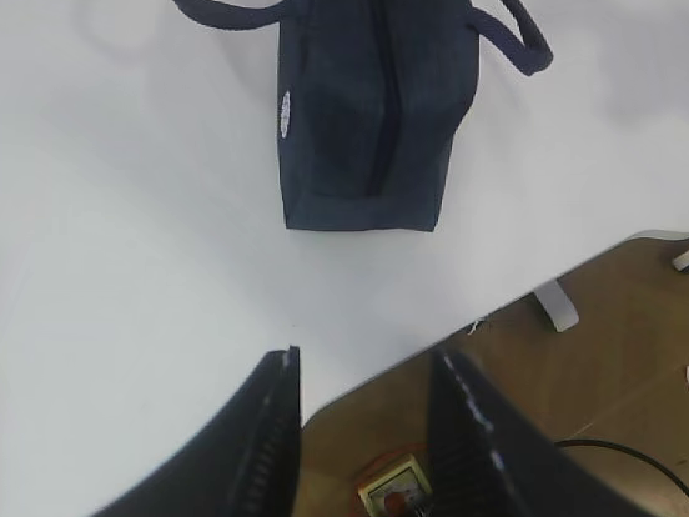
Q: In three-dimensional space, how far apart are the brown floor at (629,366) and the point at (49,461) (mm)? Just the number.
A: 1213
Q: In three-dimensional space, how far apart are the point at (275,186) and the small box at (397,487) (mm)? Just the number.
A: 804
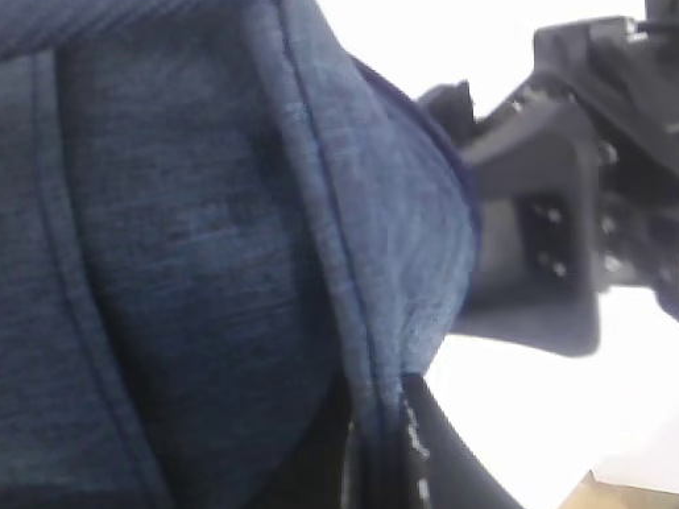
Q: In three-dimensional space, how far apart are the point at (187,161) and the point at (501,491) (mm)? Just the number.
A: 71
Q: In three-dimensional space, how far apart are the point at (346,421) and the lunch bag at (143,259) (mm)? Just the number.
A: 44
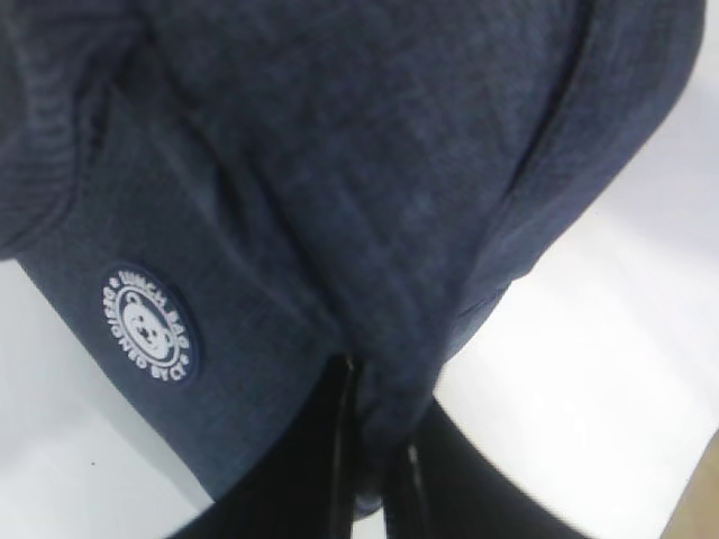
Q: In three-dimensional space, how far apart are the point at (600,396) and the point at (76,498) (mm)? Just the number.
A: 204
Q: In three-dimensional space, how far apart are the point at (83,236) and the point at (165,334) (mm)? Just the number.
A: 31
